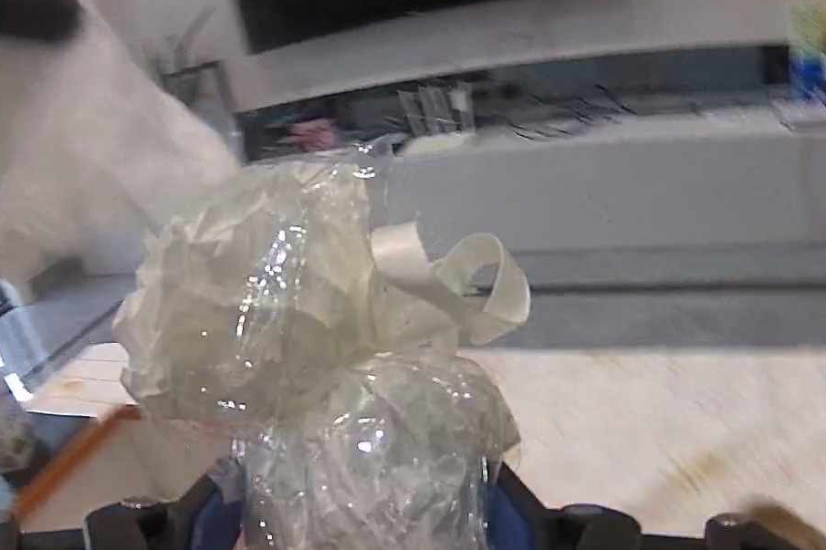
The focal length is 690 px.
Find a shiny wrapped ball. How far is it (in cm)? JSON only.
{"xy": [364, 520], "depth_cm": 11.1}
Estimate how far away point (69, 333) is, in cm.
227.0
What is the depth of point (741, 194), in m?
1.513
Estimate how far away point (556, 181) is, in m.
1.725
